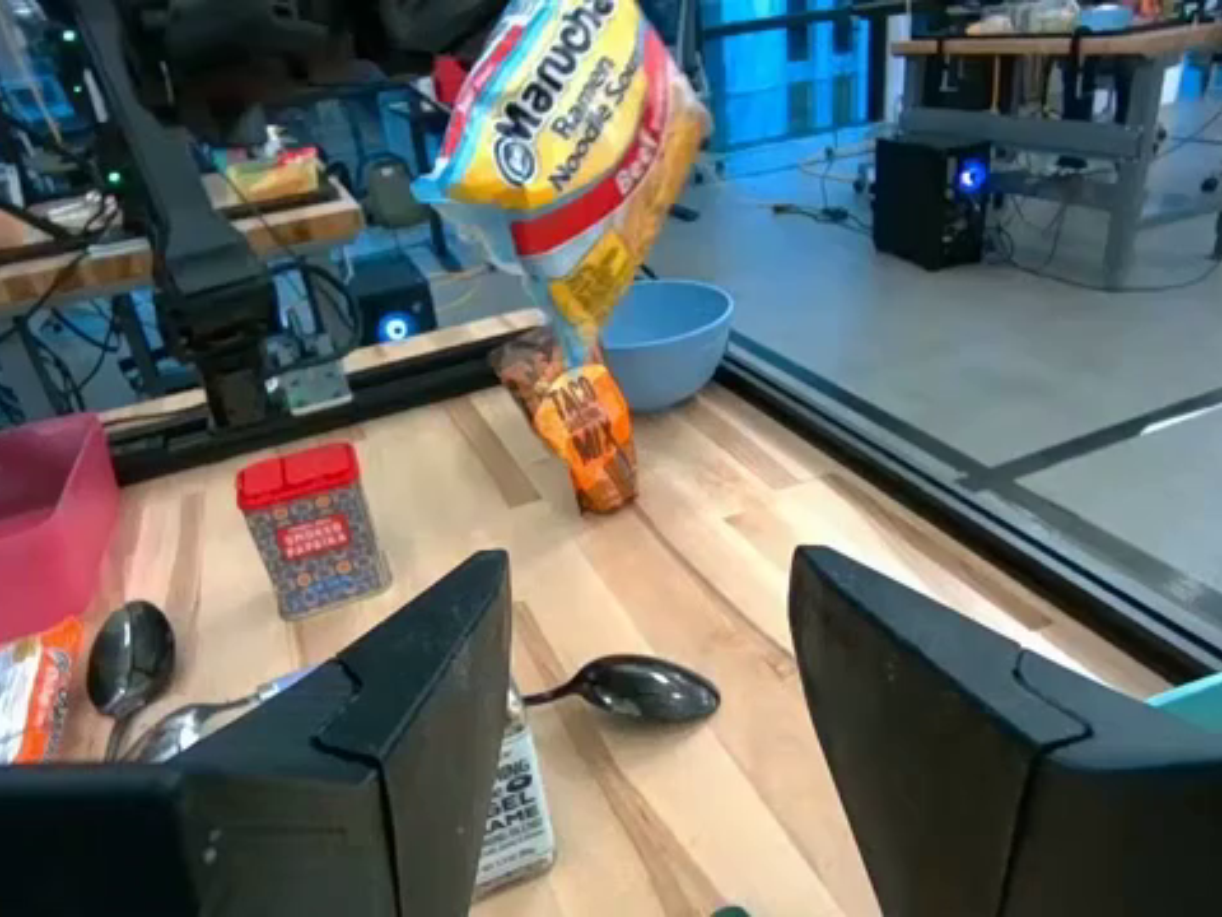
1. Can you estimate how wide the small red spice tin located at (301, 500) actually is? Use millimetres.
Probably around 61 millimetres.
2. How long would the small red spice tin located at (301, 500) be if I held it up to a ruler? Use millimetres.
Around 88 millimetres long.
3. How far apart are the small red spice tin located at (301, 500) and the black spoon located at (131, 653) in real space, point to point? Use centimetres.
Close to 11.5 centimetres.
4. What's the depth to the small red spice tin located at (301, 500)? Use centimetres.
44.5 centimetres from the camera.
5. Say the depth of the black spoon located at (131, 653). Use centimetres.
The camera is 42.5 centimetres from the black spoon located at (131, 653).
